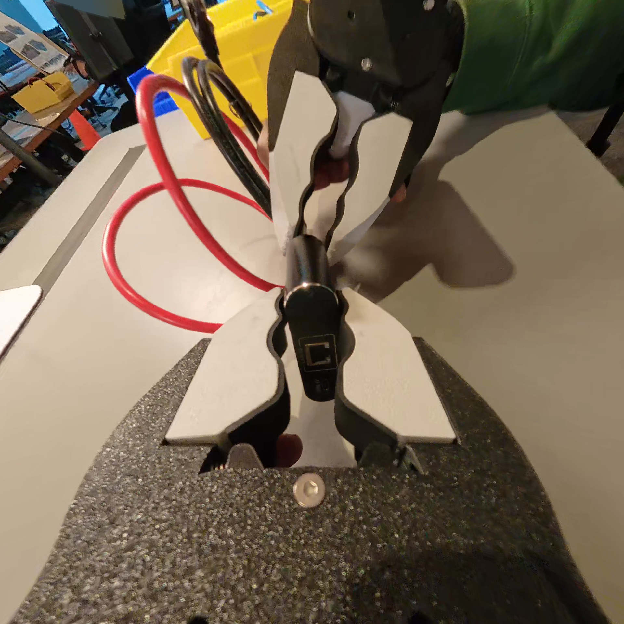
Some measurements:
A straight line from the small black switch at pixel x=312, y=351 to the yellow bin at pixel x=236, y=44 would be 41.6 cm long.
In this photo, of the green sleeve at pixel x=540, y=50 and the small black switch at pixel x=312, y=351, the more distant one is the green sleeve.
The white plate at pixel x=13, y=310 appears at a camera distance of 31.9 cm.
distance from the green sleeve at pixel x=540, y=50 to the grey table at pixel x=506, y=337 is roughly 22.8 cm
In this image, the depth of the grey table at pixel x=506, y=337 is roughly 15.5 cm.
